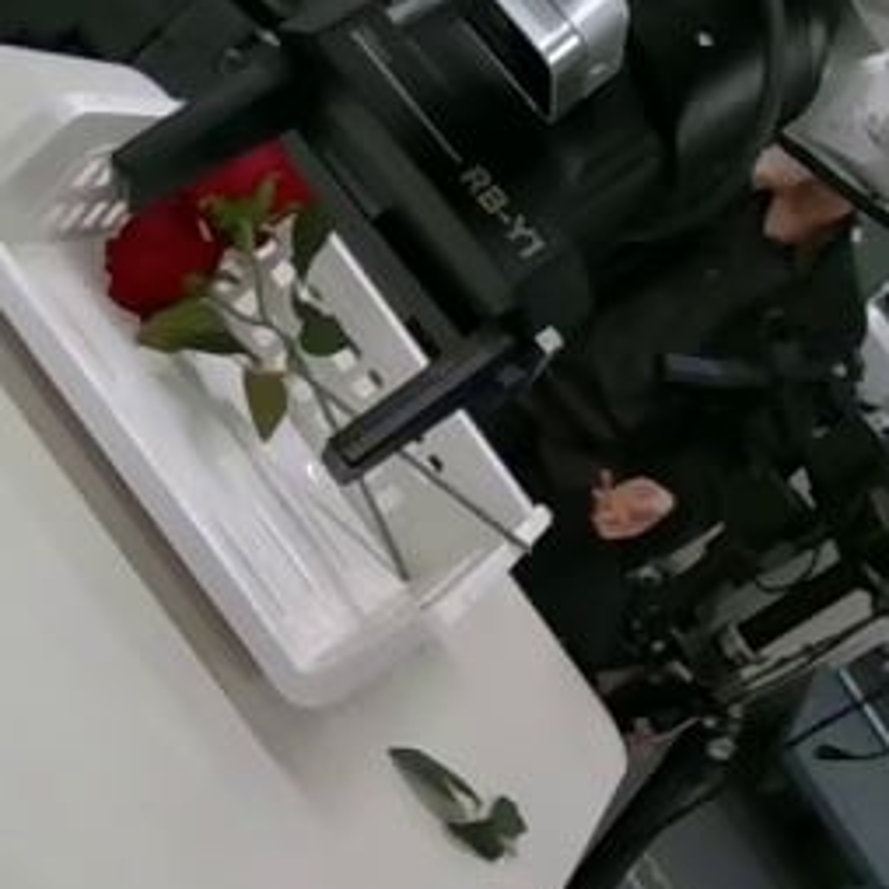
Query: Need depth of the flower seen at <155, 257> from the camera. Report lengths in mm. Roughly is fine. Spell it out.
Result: Eight hundred eighty-two millimetres
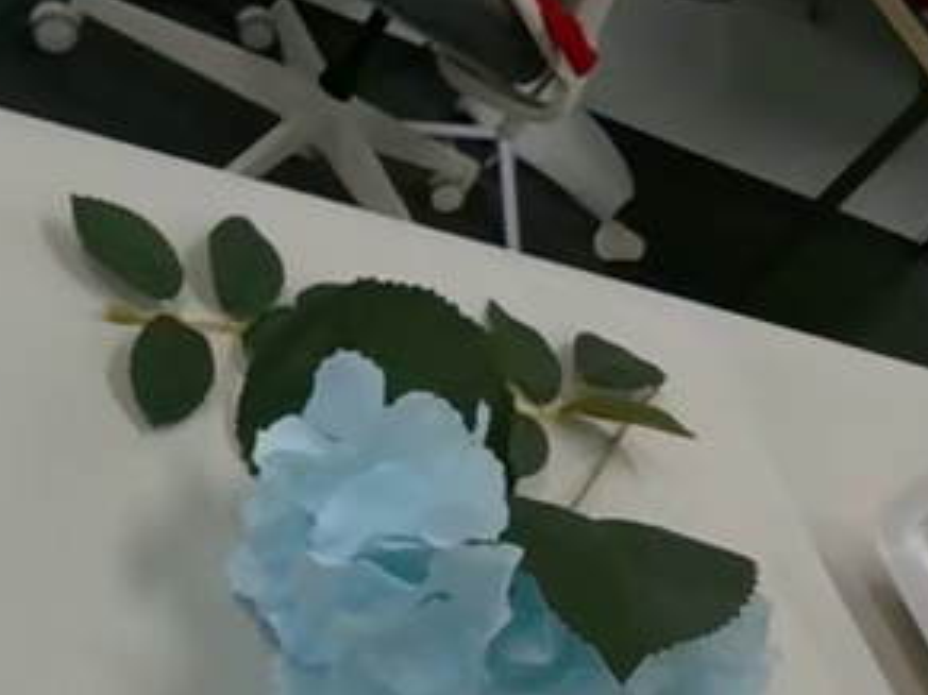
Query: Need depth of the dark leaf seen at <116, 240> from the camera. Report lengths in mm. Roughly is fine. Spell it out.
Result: Four hundred twenty-one millimetres
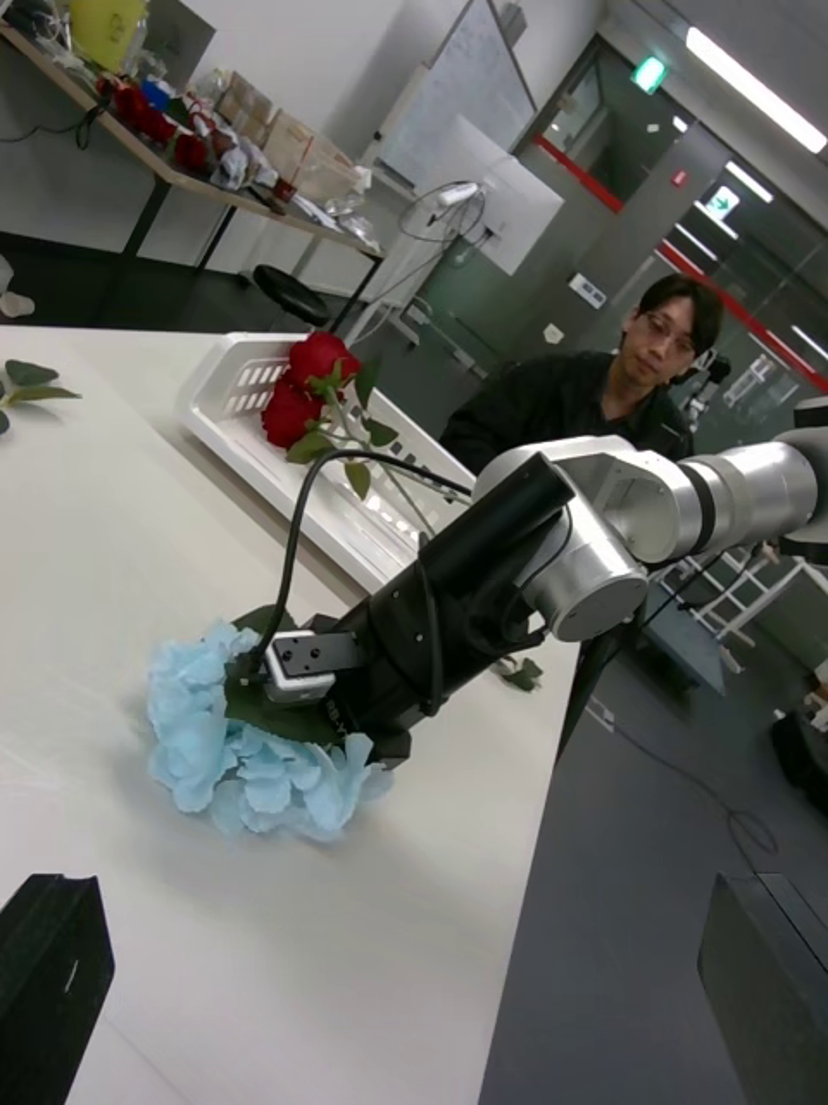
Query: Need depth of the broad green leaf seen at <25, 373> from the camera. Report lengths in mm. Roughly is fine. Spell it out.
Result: Six hundred twenty-nine millimetres
